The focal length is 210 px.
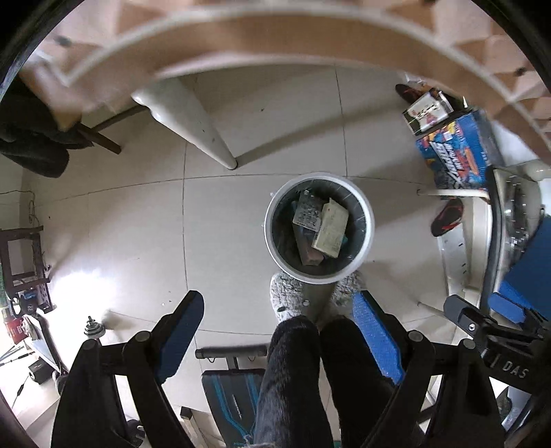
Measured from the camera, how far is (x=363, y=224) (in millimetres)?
479

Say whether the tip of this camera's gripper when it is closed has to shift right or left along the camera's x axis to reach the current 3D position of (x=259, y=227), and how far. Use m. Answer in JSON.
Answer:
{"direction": "left", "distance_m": 0.059}

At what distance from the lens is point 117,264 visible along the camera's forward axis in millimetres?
757

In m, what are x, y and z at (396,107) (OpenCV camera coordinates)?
(0.524, -0.554, 0.691)

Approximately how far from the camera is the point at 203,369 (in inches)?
30.49

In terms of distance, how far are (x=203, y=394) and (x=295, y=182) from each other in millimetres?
1065

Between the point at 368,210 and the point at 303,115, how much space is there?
0.484m

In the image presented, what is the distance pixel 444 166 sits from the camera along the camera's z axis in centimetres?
60.2

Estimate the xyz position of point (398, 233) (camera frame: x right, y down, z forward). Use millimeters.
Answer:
(477, -2, 730)

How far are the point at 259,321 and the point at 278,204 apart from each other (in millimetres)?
499

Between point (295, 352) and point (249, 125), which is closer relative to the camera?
point (295, 352)

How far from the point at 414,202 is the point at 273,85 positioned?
2.434 feet

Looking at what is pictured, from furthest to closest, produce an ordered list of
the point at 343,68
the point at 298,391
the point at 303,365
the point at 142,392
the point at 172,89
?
the point at 343,68
the point at 303,365
the point at 298,391
the point at 172,89
the point at 142,392

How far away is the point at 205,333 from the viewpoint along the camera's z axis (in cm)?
76.8

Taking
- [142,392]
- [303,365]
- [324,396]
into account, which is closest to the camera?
[142,392]

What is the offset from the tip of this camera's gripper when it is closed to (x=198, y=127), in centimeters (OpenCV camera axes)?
(-14.6, -23.5, 20.9)

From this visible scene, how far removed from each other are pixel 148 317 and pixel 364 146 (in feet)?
3.800

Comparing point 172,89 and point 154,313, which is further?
point 154,313

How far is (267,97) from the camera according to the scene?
2.309ft

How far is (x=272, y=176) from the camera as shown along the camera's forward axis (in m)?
0.725

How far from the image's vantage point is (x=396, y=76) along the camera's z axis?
0.676 m

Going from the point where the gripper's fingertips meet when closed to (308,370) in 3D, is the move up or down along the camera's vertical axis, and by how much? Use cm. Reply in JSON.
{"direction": "down", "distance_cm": 29.9}

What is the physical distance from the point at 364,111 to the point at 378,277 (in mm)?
671

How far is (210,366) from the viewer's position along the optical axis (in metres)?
0.771

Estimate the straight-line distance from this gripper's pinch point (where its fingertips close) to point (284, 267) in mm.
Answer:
340

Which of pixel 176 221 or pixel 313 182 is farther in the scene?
pixel 176 221

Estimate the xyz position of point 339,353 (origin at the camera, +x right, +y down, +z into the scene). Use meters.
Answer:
(0.176, 0.338, 0.511)
